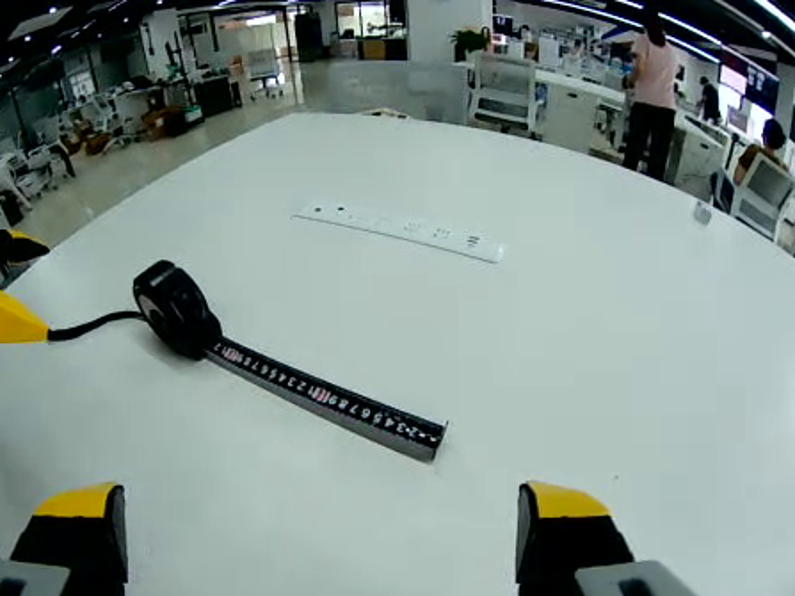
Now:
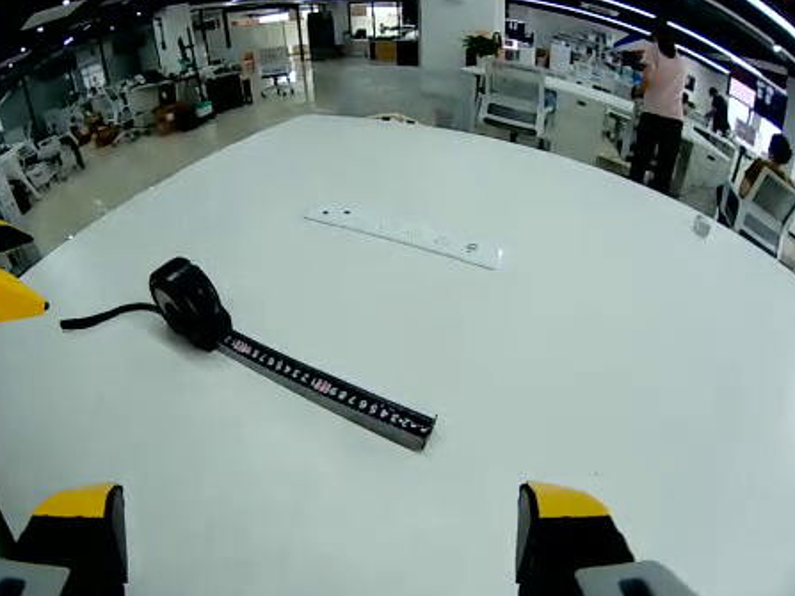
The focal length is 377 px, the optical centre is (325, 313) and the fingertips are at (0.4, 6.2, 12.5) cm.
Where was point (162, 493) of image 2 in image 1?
[157, 501]
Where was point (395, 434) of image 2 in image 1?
[403, 445]
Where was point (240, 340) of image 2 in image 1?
[231, 348]
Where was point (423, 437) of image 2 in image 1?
[432, 447]
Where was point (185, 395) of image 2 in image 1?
[176, 405]
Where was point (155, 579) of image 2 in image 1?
[151, 582]
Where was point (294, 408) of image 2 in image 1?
[291, 417]
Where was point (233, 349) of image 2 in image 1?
[224, 357]
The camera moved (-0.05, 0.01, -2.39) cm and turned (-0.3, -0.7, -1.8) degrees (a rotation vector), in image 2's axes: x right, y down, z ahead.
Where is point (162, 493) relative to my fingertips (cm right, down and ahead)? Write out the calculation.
Match in image 1: (157, 501)
Lens distortion: too large to triangulate
Estimated depth ≈ 26.8 cm
Right of the camera ≈ -13.6 cm
Down from the camera ≈ 15.0 cm
Offset = (right, down, depth) − fingertips = (-13.6, 15.0, 26.8) − (0.4, 6.2, 12.5) = (-14.0, 8.8, 14.3) cm
Is that point where the fingertips would close? no
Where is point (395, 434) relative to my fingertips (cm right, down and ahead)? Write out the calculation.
Match in image 1: (403, 445)
Lens distortion: too large to triangulate
Estimated depth ≈ 28.9 cm
Right of the camera ≈ 5.6 cm
Down from the camera ≈ 9.8 cm
Offset = (right, down, depth) − fingertips = (5.6, 9.8, 28.9) − (0.4, 6.2, 12.5) = (5.2, 3.6, 16.4) cm
Is that point where the fingertips would close? no
